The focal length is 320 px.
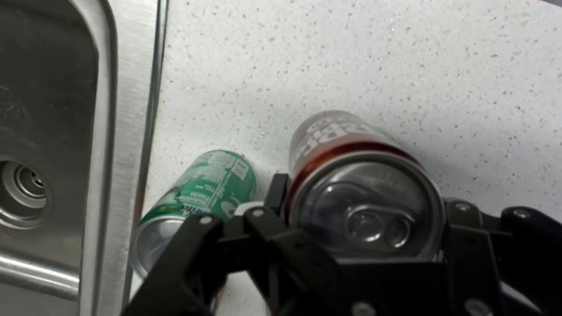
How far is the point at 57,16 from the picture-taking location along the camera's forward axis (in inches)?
14.02

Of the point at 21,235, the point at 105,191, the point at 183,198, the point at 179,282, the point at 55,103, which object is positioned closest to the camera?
the point at 179,282

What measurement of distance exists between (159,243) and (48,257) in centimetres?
40.3

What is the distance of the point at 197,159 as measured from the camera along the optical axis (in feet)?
0.811

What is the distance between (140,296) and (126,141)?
0.674ft

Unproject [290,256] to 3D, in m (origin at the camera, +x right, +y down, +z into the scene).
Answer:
(0.002, 0.028, 0.088)

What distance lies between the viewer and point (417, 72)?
231 millimetres

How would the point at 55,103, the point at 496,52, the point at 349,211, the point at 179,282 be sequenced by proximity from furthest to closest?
the point at 55,103, the point at 496,52, the point at 349,211, the point at 179,282

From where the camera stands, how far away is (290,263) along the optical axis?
87 mm

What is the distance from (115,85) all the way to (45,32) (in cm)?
20.0

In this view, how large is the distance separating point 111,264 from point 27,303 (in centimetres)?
25.0

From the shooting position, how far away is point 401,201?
0.128 m

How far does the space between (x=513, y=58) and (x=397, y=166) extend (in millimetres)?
169

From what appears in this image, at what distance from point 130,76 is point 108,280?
0.201 meters

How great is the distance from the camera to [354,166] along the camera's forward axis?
0.415ft

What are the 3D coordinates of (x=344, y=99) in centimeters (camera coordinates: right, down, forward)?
(4.5, -4.1, 24.1)

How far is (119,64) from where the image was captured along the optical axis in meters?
0.239

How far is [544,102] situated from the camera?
234 millimetres

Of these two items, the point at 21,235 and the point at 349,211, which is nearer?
the point at 349,211

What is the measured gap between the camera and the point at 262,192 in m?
0.270

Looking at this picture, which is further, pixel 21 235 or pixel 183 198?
pixel 21 235

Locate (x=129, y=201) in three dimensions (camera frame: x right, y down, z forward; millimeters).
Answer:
(-134, 41, 278)

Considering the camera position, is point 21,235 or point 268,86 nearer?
point 268,86
